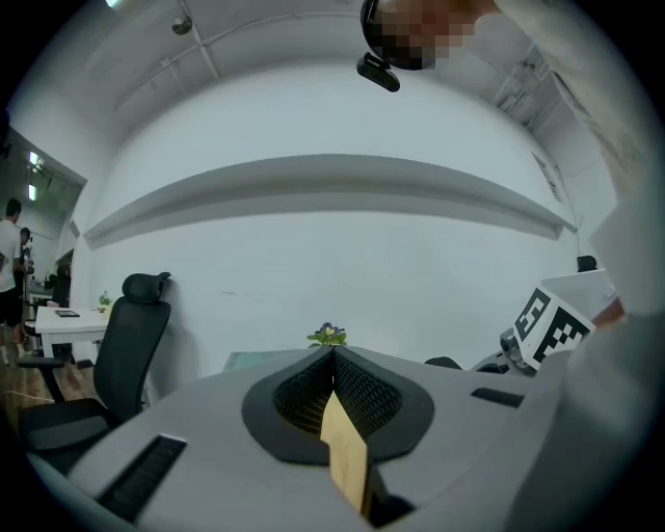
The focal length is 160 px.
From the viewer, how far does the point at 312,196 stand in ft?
2.114

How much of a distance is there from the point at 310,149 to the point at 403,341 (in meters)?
0.837

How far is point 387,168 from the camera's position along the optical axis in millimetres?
579

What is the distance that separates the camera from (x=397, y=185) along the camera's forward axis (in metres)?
0.658

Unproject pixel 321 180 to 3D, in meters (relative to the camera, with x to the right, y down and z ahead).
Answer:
(-0.048, -0.393, 0.655)

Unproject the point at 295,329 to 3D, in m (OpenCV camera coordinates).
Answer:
(-0.143, 0.245, 0.578)

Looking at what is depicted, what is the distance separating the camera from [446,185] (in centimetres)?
63.6

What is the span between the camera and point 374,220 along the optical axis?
0.633 m

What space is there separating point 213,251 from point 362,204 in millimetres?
698

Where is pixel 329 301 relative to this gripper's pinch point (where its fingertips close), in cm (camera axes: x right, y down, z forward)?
(-1.7, 8.0, 48.2)

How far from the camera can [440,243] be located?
2.051ft

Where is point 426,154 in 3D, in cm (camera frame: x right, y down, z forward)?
(39.2, -47.0, 51.1)

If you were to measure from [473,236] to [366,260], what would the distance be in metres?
0.600

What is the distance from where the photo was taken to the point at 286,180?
0.644 metres

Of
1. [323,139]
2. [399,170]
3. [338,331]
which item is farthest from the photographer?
[399,170]

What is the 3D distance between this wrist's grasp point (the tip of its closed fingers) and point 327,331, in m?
0.372

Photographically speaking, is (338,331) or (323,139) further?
(323,139)

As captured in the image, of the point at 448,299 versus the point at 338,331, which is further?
the point at 448,299

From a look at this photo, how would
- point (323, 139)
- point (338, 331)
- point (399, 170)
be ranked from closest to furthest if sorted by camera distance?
point (338, 331) < point (323, 139) < point (399, 170)

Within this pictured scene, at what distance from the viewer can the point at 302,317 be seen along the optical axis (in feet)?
1.916

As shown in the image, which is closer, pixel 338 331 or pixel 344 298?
pixel 338 331

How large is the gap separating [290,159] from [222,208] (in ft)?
1.323

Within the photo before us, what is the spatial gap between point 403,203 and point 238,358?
34.65 inches

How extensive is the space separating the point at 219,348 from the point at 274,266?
45.5cm

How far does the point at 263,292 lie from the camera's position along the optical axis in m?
0.593

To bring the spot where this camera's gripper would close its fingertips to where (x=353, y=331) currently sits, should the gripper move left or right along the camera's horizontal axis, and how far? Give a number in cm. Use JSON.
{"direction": "right", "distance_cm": 7.5}

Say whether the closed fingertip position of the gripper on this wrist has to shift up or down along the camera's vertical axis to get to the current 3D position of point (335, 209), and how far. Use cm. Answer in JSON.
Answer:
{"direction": "up", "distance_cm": 29.7}
